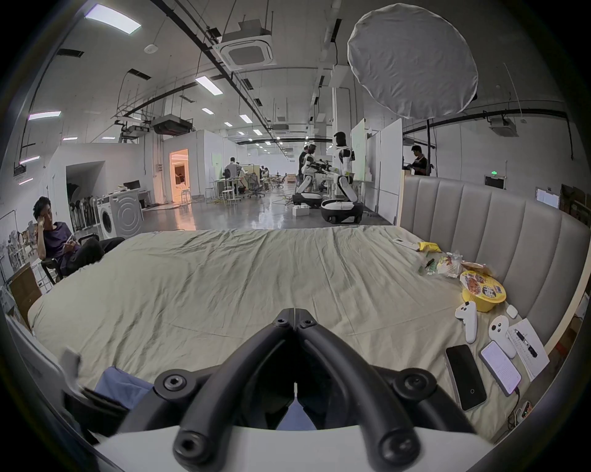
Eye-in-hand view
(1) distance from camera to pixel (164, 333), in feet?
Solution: 0.9 ft
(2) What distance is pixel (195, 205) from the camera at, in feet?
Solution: 16.9 ft
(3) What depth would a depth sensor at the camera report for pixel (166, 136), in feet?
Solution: 17.4 ft
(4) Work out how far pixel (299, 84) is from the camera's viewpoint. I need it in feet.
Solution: 16.3 ft
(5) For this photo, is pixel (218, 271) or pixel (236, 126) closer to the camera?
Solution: pixel (218, 271)
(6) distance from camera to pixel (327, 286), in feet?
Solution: 1.6 ft
